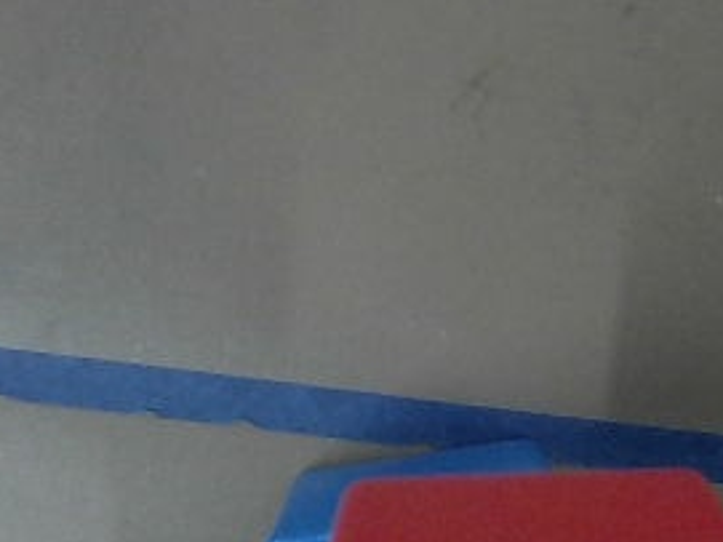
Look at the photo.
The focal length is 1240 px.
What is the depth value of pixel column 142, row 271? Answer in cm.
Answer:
24 cm
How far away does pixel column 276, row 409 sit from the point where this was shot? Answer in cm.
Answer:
24 cm
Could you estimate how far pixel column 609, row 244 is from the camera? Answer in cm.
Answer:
24 cm
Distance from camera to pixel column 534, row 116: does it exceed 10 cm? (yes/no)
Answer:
yes
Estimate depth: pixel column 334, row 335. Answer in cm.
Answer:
24 cm
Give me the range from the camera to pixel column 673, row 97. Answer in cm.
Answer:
23 cm
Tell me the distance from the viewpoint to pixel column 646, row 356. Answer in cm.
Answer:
24 cm
